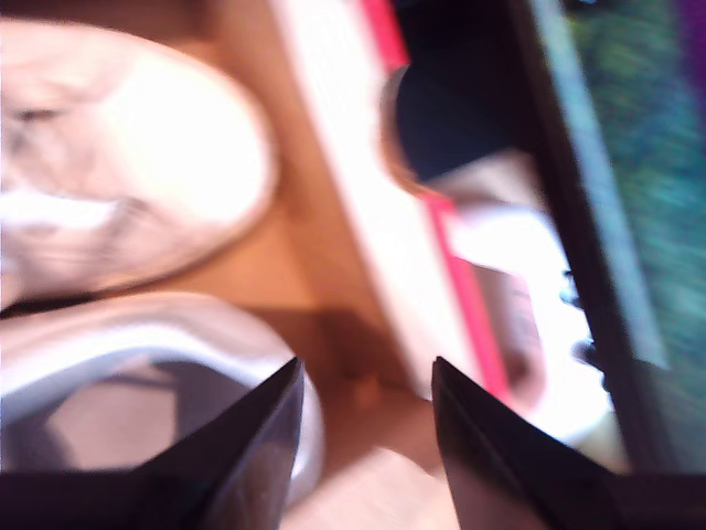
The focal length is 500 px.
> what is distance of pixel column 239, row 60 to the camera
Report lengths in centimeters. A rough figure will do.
about 22 centimeters
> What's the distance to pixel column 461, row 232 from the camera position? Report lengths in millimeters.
about 292 millimeters
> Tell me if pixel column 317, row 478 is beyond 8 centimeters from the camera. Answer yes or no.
yes
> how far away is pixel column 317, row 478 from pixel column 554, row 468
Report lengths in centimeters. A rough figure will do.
about 11 centimeters
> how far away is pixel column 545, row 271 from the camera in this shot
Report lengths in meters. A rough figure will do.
about 0.29 meters
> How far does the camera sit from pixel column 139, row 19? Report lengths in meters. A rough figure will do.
about 0.22 meters
